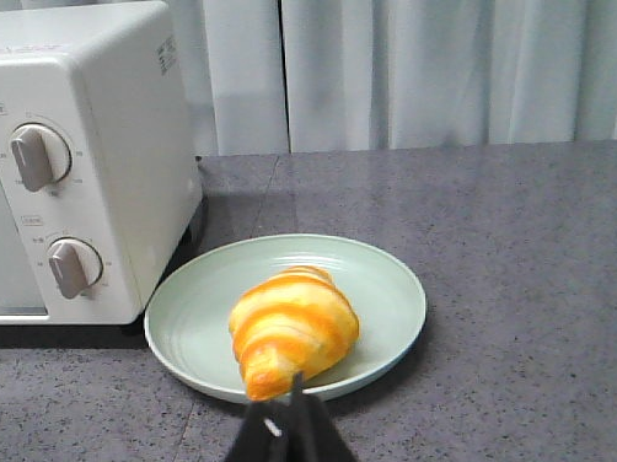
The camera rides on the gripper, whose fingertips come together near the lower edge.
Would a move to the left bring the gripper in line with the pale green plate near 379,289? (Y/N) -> N
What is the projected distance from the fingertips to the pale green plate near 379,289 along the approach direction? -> 33 cm
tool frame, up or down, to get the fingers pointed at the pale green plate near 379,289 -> down
